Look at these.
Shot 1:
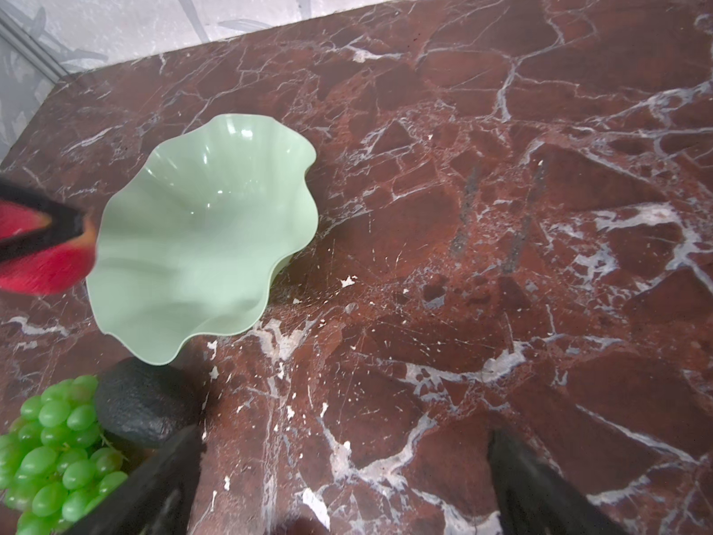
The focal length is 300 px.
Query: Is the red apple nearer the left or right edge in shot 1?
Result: left
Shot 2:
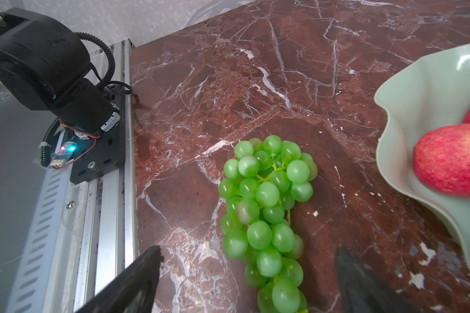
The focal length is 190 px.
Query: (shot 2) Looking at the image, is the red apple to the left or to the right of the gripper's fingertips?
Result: right
